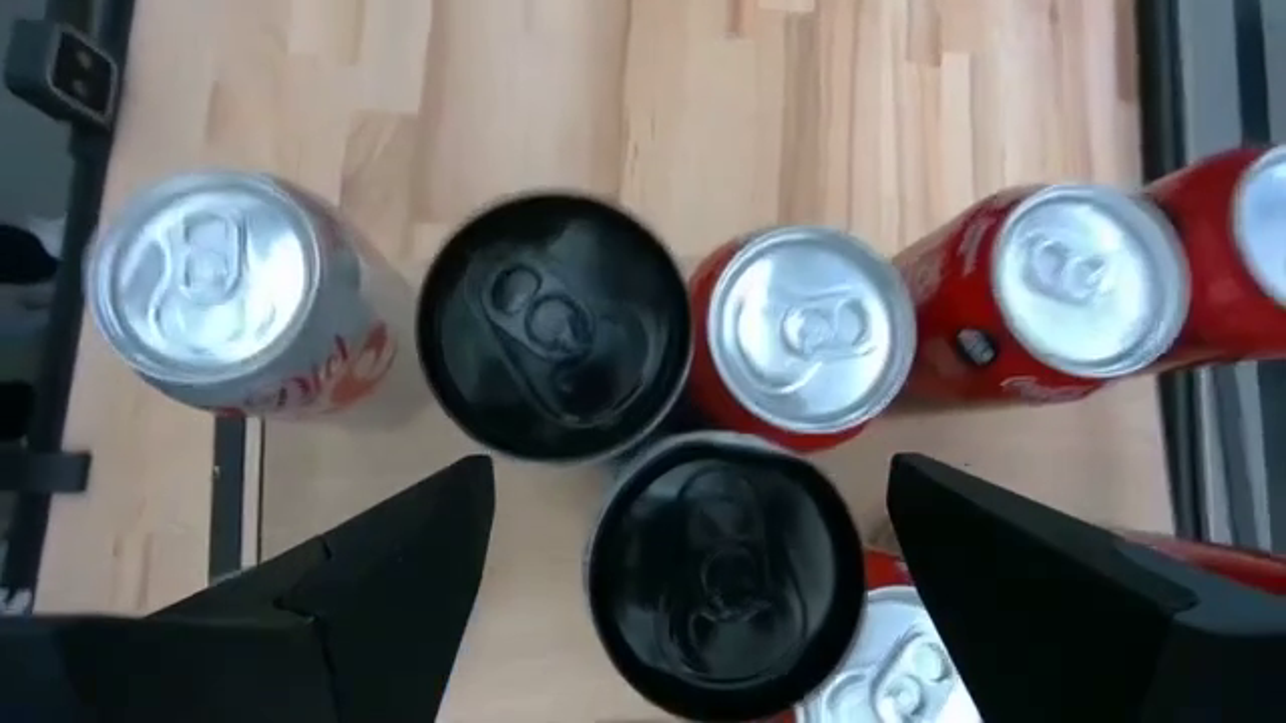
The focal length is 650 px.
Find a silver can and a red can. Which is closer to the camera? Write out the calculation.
Silver can: at (230, 280), depth ≈ 15.8 cm
Red can: at (1220, 199), depth ≈ 18.9 cm
Compare the depths: 15.8 < 18.9
Closer: silver can
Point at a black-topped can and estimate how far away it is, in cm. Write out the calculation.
Position in the image: (555, 320)
Opposite edges: (418, 327), (690, 327)
Size in the image = 690 - 418 = 272 px
True size ≈ 5.3 cm
Depth = focal length · true size / size in the image = 650 · 5.3 / 272 = 12.7 cm
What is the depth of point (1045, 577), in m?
0.07
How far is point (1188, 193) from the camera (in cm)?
19.8
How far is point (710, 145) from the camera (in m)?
0.45
